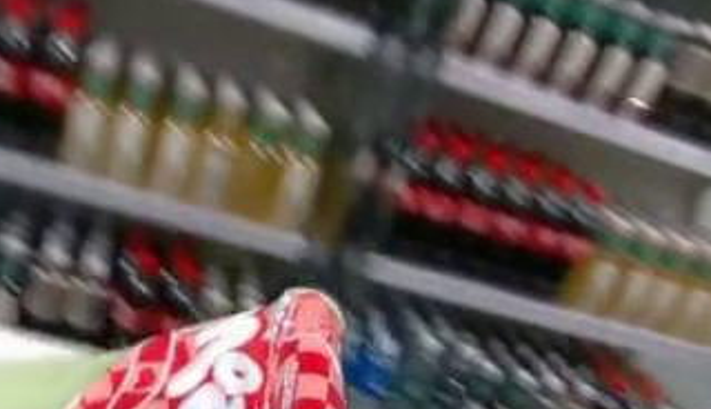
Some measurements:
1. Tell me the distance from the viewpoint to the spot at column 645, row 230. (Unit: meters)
Roughly 1.499 m.
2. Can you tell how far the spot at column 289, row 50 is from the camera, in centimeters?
I'd say 152.1 cm.
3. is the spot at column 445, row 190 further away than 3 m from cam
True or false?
False.
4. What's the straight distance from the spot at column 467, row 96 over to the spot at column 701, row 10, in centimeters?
Just about 55.2 cm.
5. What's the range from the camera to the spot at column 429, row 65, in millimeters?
1189 mm, roughly.
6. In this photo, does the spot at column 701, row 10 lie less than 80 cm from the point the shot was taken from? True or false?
False.
